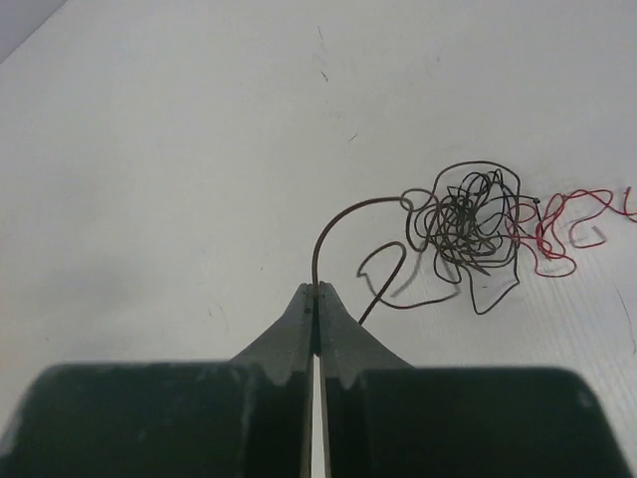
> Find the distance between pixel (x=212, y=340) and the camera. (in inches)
17.1 in.
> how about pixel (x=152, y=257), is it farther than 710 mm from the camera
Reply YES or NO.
NO.
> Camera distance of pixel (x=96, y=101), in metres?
0.515 m.
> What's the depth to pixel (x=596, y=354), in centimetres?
28.8 cm.
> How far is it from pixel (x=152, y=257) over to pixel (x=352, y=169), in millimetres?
270 mm.
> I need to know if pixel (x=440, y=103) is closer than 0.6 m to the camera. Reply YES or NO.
YES.
